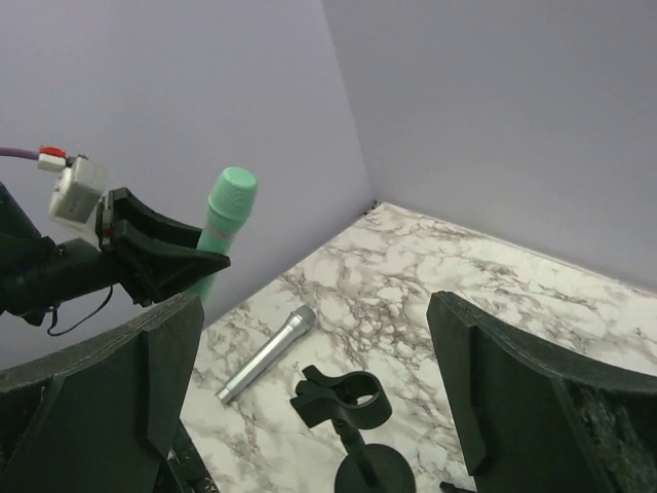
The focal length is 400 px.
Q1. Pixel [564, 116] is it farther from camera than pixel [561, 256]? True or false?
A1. False

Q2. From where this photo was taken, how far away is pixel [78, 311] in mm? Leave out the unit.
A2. 766

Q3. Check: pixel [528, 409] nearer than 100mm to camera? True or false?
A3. True

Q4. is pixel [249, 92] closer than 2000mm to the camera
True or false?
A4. True

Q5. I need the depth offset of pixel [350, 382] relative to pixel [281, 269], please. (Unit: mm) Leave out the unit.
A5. -620

